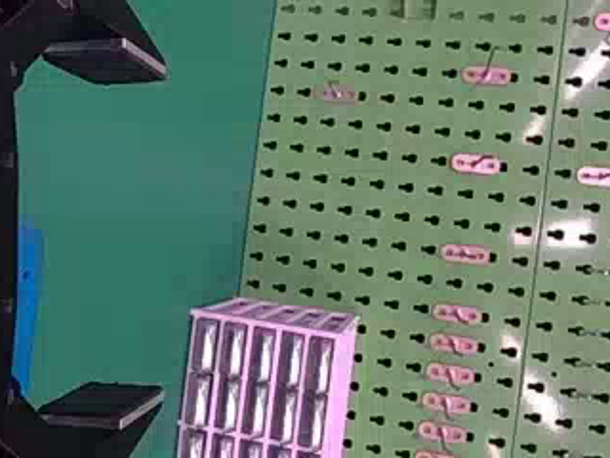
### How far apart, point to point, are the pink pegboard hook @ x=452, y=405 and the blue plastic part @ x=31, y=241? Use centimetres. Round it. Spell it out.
Sixty-three centimetres

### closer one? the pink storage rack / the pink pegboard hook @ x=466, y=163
The pink storage rack

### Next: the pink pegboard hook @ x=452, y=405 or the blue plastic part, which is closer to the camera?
The blue plastic part

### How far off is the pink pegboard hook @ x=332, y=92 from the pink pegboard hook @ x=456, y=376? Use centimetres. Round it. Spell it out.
Fifty-three centimetres

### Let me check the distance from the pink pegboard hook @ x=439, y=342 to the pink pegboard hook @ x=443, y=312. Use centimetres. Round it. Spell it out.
Five centimetres

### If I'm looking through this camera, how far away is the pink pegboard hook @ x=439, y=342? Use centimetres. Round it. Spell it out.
Sixty-nine centimetres

